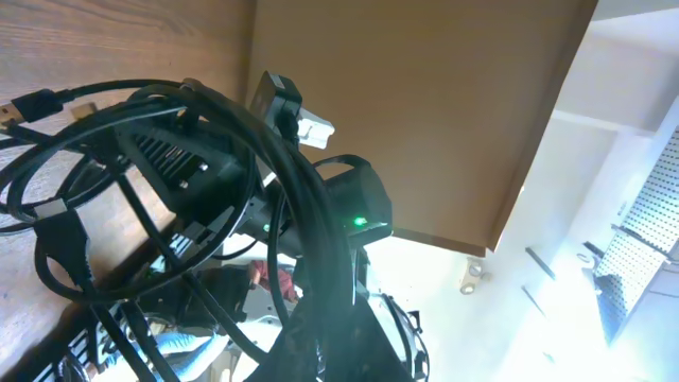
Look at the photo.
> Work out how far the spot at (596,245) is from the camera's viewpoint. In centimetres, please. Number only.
299.1
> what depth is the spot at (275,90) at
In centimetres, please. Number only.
25.0
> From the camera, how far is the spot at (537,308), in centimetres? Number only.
337.9
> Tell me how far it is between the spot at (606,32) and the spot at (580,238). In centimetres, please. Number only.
167.0
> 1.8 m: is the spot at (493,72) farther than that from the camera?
no
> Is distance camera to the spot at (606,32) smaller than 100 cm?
no
